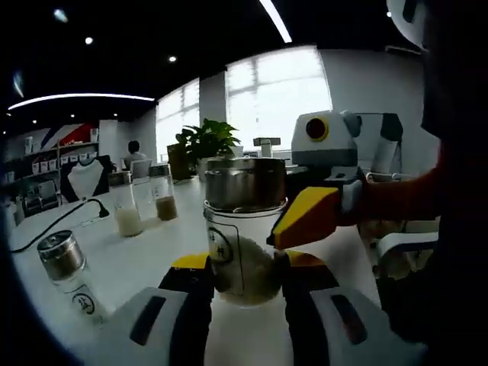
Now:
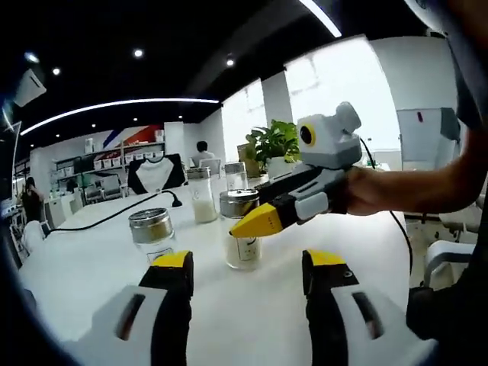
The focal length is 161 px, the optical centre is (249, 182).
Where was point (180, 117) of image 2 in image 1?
[115, 114]
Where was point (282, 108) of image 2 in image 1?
[216, 108]
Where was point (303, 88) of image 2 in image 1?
[242, 89]
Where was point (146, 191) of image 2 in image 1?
[78, 199]
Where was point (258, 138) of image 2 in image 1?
[188, 138]
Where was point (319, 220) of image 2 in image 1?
hidden
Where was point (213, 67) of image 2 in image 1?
[155, 63]
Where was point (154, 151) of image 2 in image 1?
[88, 152]
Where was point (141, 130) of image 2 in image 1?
[77, 129]
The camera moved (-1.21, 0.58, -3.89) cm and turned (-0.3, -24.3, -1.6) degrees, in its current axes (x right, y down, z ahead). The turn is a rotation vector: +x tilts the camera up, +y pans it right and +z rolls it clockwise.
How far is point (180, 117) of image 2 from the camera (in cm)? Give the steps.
Match in image 1: (115, 114)
Lens distortion: too large to triangulate
Estimated depth ≈ 479.7 cm
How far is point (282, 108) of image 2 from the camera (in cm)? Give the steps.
Match in image 1: (216, 108)
Lens distortion: too large to triangulate
Estimated depth ≈ 269.9 cm
